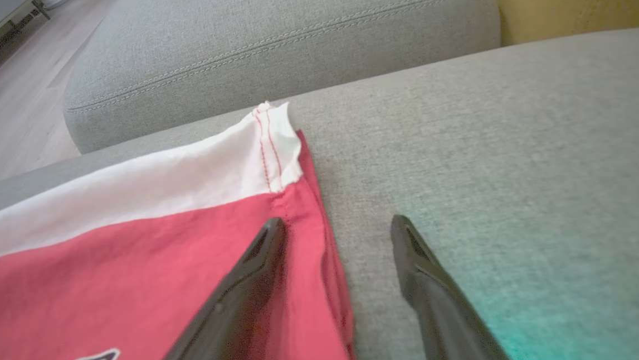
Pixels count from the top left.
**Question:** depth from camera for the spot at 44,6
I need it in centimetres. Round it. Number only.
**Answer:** 226

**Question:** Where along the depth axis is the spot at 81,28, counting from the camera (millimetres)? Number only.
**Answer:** 1726

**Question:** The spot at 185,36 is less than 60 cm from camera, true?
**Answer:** yes

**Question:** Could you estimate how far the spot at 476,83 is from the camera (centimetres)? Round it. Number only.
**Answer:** 14

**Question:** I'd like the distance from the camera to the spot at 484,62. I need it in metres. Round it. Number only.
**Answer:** 0.16

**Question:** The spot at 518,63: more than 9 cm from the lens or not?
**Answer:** yes

